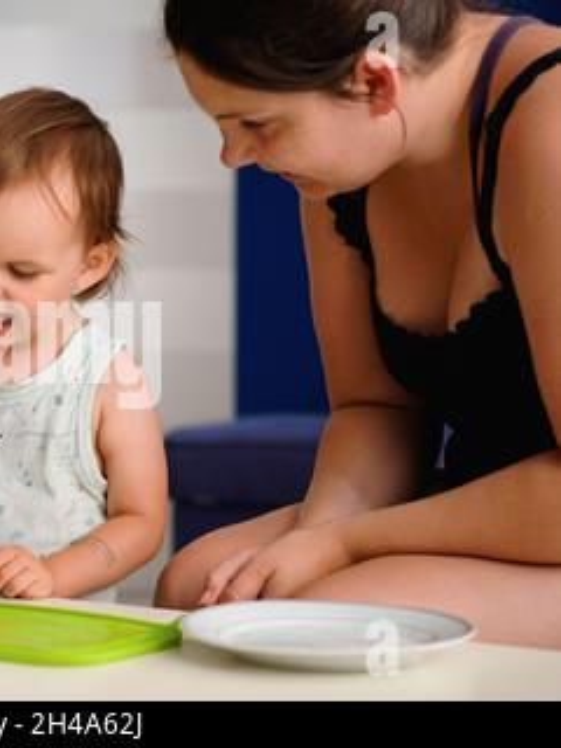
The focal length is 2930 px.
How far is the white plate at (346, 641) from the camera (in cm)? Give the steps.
Edge pixels: (179, 625), (468, 641)
Real span: about 20.7 cm
Apparent span = sqrt((468 - 179)^2 + (641 - 625)^2) = 289 px
Depth = focal length * real span / apparent span = 2930 * 20.7 / 289 = 209.9 cm
